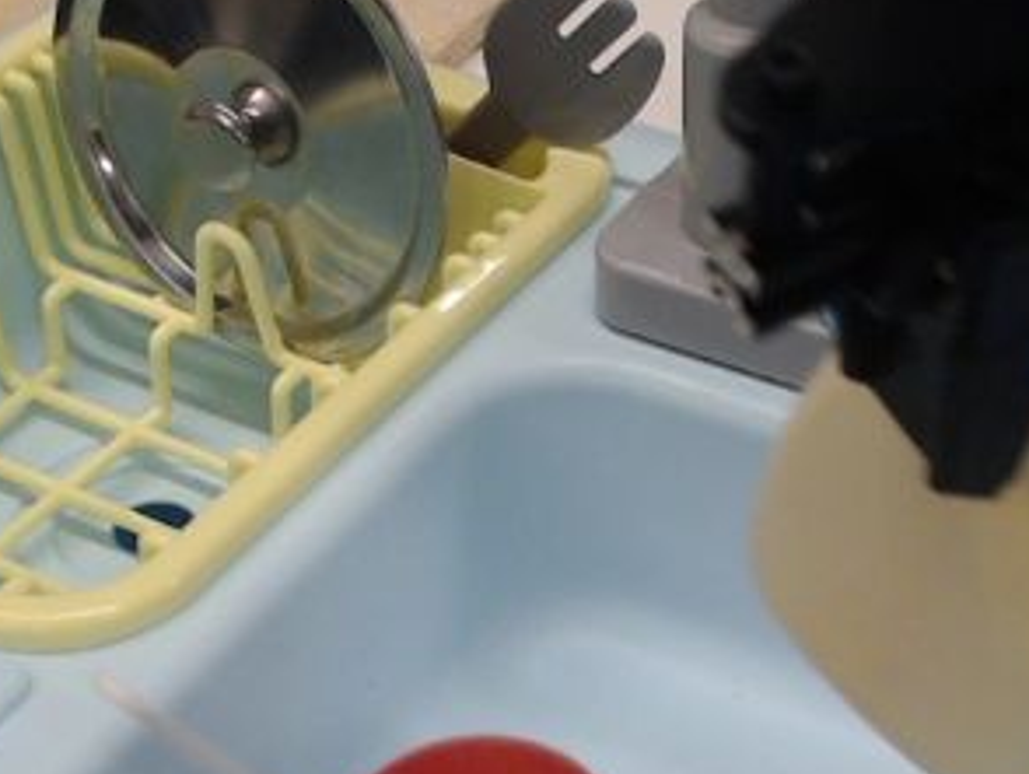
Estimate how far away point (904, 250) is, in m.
0.218
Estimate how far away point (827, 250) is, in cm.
21.1
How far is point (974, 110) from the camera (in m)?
0.199
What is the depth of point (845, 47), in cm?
20.0
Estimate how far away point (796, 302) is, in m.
0.216
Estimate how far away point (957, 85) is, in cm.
19.7
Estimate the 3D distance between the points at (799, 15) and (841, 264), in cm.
2.5
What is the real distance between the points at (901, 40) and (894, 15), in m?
0.003
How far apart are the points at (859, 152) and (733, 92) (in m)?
0.025
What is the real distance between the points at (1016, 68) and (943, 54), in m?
0.007
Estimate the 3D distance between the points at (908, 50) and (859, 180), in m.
0.018
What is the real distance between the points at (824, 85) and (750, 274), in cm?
2.1
